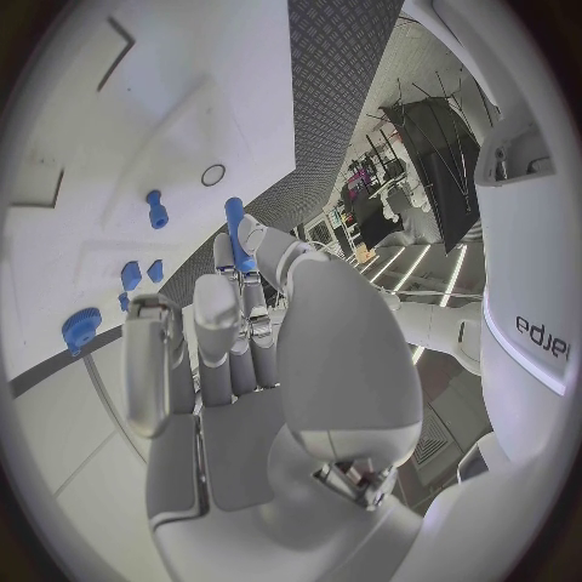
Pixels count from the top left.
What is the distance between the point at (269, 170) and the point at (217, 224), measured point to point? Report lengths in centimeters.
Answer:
Straight line: 9.1 centimeters.
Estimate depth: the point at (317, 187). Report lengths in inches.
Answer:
About 13.4 inches.
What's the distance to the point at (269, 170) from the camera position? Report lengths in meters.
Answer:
It's roughly 0.170 meters from the lens.
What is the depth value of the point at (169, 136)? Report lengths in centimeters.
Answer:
I'd say 6.4 centimeters.
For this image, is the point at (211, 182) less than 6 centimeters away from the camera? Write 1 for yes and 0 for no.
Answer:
0
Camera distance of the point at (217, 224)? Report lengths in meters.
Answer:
I'd estimate 0.204 meters.
